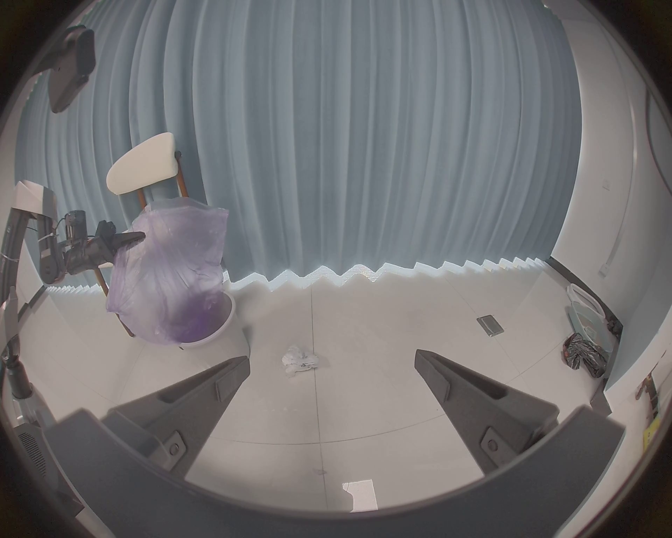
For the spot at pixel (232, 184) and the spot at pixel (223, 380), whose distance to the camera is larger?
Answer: the spot at pixel (232, 184)
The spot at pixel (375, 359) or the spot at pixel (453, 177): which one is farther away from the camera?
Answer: the spot at pixel (453, 177)
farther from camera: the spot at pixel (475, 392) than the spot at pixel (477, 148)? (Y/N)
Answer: N
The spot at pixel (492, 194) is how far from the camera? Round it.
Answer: 0.77 m
